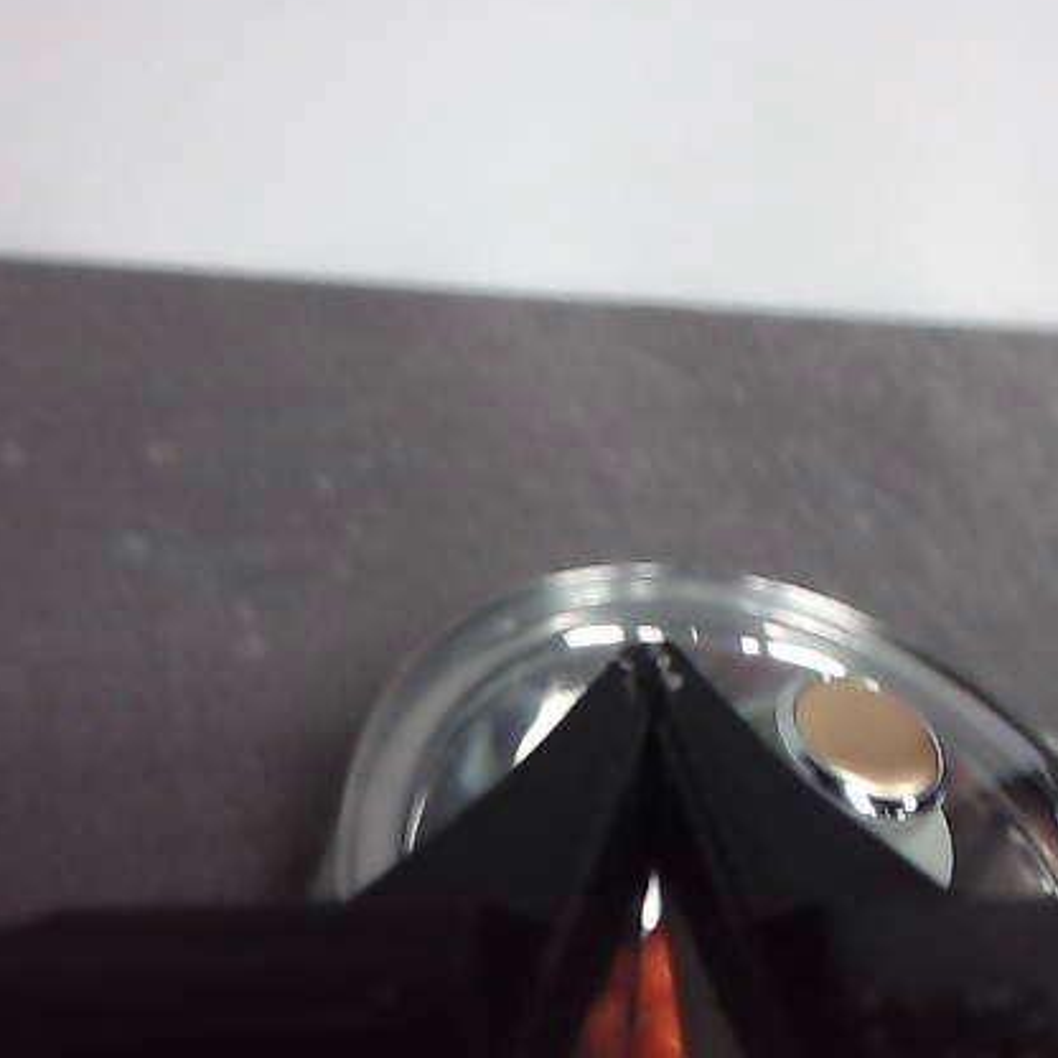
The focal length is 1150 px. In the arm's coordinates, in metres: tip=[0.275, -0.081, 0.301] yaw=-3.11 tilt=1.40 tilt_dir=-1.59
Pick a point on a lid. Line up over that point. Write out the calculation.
Lid: at (972, 802)
Where the gripper would land: below the image
Offset right in the image: about 0.162 m
Offset up in the image: about 0.172 m
Image right, in the arm's axes = (cos(yaw), sin(yaw)) = (cos(-3.11), sin(-3.11)) = (-1.000, -0.032)
Image up, in the arm's axes = (-sin(yaw), cos(yaw)) = (0.032, -1.000)
Move = offset right * image right + offset up * image up = 0.162 * (-1.000, -0.032) + 0.172 * (0.032, -1.000) = (-0.156, -0.177) m
Target = tip + move = (0.275, -0.081) + (-0.156, -0.177) = (0.119, -0.258) m
Length of the move = sqrt((-0.156)^2 + (-0.177)^2) = 0.236 m
Lined up before moving (within 0.02 m)? 0.236 >= 0.02, so no
